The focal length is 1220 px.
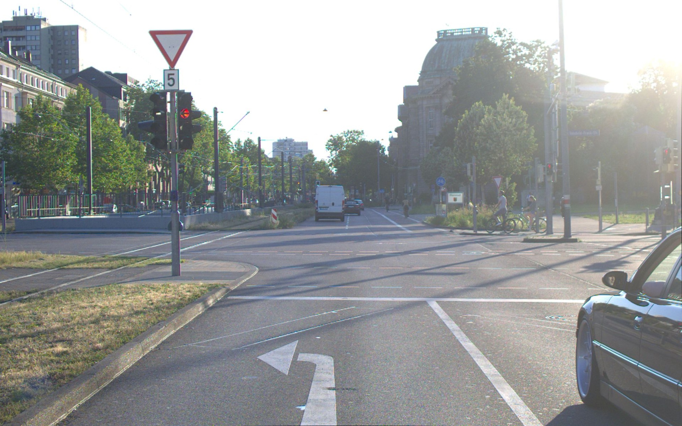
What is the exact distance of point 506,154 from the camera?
69.2 metres

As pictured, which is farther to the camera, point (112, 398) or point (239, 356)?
point (239, 356)

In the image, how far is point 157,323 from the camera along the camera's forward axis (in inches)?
529

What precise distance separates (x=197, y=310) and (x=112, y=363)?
15.0 feet

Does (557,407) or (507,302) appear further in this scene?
(507,302)

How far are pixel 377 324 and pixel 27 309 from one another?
5.08 m

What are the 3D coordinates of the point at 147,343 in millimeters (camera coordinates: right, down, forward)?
(-1793, 1259, 11420)

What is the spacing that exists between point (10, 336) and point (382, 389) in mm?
5127

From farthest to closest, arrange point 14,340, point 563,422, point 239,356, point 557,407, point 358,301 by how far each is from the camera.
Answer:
1. point 358,301
2. point 14,340
3. point 239,356
4. point 557,407
5. point 563,422

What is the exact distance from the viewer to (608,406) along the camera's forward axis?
818 cm

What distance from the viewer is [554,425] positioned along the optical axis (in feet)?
26.9

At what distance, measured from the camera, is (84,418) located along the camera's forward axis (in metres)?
8.22

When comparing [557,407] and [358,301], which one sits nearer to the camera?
[557,407]

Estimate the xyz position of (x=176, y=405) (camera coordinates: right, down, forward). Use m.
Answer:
(-1.17, 1.41, 8.78)

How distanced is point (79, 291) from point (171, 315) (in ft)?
18.9

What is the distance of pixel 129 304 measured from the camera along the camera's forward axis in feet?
53.1

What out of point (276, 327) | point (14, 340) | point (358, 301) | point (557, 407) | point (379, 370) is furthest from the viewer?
point (358, 301)

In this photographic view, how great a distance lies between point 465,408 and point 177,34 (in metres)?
15.5

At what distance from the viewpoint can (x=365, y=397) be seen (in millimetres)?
9131

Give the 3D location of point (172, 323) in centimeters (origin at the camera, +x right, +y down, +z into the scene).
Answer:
(-181, 124, 1326)

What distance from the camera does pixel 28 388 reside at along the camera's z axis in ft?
29.5

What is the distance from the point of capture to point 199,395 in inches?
361

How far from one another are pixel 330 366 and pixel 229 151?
65.2m
